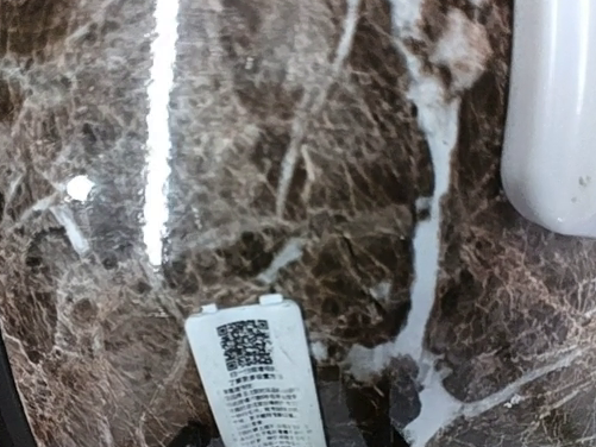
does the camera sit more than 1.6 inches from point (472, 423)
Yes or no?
Yes

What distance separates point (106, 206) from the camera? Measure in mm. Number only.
73

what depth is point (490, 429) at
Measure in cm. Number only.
9.4

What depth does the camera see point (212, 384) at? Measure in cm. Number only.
8.2

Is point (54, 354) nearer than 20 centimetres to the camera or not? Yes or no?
Yes

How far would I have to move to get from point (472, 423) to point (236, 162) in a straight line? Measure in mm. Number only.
89

